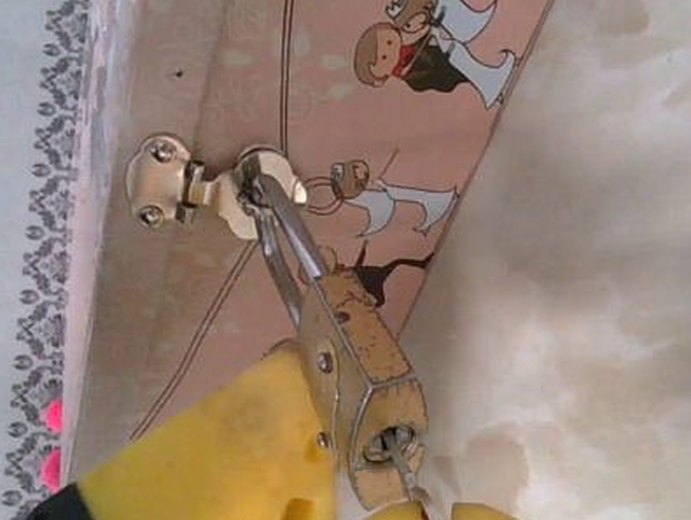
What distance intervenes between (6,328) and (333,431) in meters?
0.632

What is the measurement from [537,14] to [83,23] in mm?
669

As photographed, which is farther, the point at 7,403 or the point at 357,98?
the point at 7,403

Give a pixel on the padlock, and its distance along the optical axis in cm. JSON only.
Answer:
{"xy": [359, 365], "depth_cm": 9.7}

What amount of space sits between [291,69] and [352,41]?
0.014 metres

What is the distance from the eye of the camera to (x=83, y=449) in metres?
0.199

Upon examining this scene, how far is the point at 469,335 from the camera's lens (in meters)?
0.171

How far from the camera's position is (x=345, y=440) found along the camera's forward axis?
3.96 inches

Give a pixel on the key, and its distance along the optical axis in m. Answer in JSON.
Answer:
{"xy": [408, 473], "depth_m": 0.100}

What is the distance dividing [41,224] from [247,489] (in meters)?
0.617

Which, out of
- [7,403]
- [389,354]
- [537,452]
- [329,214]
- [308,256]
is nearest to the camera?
[389,354]

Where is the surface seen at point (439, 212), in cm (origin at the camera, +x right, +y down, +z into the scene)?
(2.5, -1.2, 18.0)

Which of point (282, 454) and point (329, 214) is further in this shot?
point (329, 214)

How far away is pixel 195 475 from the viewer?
0.137m

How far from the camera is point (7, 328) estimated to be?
0.659 m

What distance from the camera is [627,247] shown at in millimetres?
124

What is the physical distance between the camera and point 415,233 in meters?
0.182

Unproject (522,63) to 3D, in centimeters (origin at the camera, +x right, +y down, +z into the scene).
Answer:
(4.2, -4.6, 15.9)

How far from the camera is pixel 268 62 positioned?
0.140 meters
